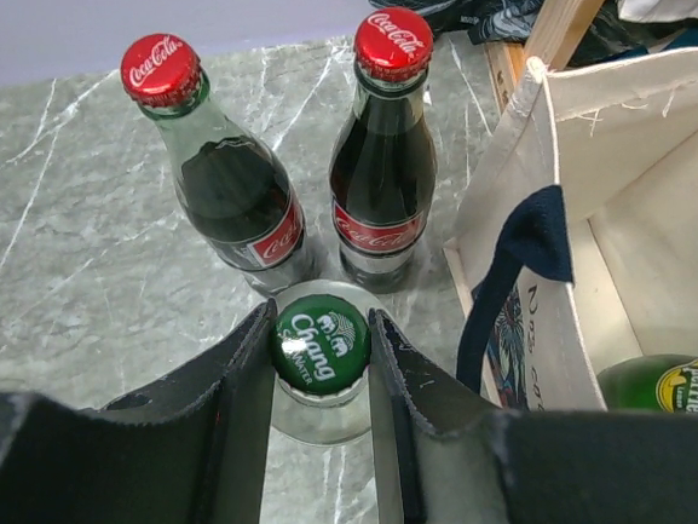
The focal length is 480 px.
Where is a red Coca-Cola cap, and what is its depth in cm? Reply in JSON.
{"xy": [392, 40], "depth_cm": 16.3}
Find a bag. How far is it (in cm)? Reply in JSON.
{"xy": [629, 136], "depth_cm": 25.1}
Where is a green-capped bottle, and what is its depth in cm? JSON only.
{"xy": [675, 384], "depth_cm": 29.2}
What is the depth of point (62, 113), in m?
0.491
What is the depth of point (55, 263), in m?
0.445
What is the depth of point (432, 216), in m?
0.445
